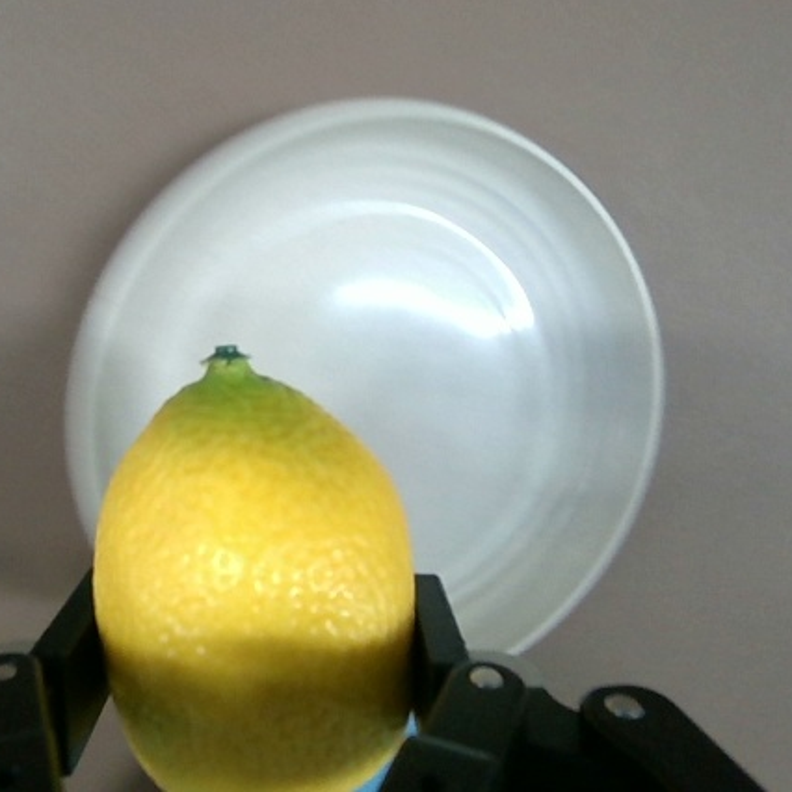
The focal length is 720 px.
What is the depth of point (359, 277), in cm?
23.8
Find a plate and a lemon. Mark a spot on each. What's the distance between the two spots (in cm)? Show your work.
Plate: pixel (404, 261), depth ≈ 24.1 cm
Lemon: pixel (255, 569), depth ≈ 11.8 cm
Gap across the image ≈ 7.8 cm
Depth gap = 24.1 - 11.8 = 12.3 cm
Straight-line distance = sqrt(gap across the image^2 + depth gap^2) = sqrt(7.8^2 + 12.3^2) = 14.6 cm
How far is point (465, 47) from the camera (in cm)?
24.5
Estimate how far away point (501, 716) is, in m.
0.103
